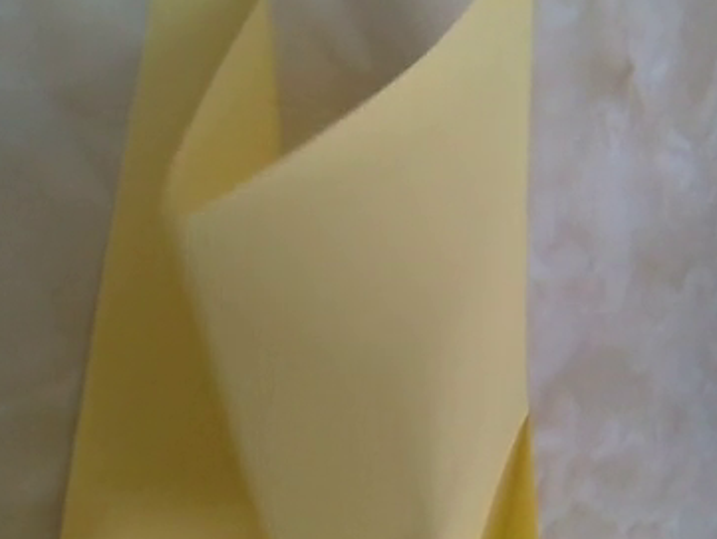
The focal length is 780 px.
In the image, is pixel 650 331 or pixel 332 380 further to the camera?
pixel 650 331

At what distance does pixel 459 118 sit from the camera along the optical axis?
0.137 m

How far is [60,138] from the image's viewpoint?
10.0cm

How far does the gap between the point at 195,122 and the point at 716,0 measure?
167mm

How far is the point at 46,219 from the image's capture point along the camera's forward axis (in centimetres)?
9.9

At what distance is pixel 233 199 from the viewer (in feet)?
0.380

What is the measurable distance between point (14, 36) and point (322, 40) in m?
0.048

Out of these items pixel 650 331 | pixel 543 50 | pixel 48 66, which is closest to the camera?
pixel 48 66

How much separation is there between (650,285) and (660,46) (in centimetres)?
5.9

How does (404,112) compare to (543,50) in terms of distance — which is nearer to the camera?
(404,112)

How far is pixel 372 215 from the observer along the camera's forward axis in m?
0.126

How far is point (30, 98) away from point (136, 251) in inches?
0.90

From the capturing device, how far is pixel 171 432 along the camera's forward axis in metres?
0.111

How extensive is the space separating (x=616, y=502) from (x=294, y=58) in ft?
0.454

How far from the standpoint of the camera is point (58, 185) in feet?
0.328

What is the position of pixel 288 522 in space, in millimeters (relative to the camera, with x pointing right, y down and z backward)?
(-11, 39, -119)

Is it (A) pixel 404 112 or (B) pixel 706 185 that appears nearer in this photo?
(A) pixel 404 112

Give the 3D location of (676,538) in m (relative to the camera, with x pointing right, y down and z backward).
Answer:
(0.092, 0.077, -0.217)

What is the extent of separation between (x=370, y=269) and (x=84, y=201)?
4.4cm

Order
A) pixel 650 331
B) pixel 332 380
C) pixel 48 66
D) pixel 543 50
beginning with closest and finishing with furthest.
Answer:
1. pixel 48 66
2. pixel 332 380
3. pixel 543 50
4. pixel 650 331

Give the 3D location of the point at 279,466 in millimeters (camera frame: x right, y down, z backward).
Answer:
(-12, 30, -118)

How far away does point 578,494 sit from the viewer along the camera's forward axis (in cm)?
18.2

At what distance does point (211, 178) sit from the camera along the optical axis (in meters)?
0.114
